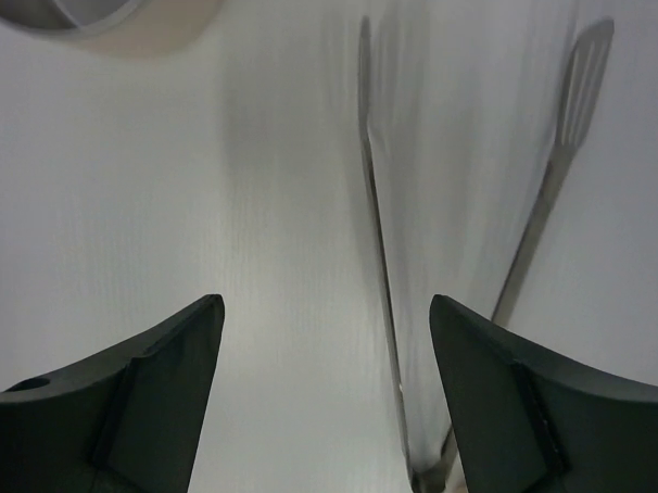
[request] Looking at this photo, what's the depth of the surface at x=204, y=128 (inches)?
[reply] About 9 inches.
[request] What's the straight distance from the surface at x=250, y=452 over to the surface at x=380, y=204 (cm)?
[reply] That's roughly 19 centimeters.
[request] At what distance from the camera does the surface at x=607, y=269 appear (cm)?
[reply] Estimated at 23 centimeters.
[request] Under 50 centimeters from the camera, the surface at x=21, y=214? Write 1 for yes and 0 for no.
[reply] 1
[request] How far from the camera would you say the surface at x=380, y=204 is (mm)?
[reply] 236 millimeters, roughly.
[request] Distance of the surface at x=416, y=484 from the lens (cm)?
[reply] Its depth is about 28 centimeters.
